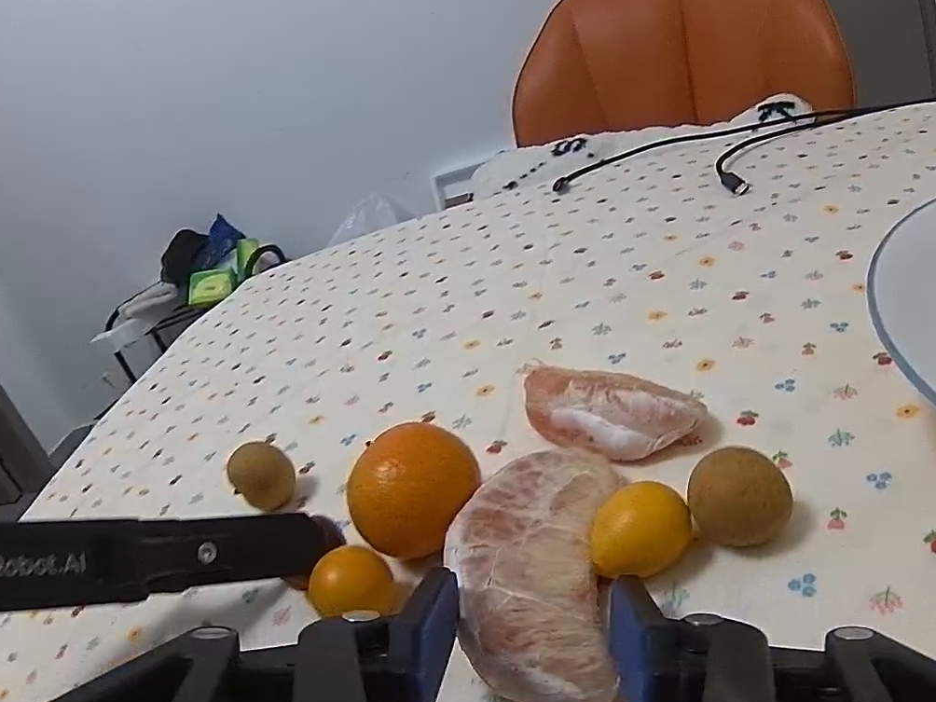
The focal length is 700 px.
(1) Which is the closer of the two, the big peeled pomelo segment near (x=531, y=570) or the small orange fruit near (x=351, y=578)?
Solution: the big peeled pomelo segment
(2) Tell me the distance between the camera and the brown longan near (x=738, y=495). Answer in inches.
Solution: around 6.7in
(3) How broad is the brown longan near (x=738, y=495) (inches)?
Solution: around 1.1in
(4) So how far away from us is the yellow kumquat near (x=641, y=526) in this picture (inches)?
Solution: around 6.8in
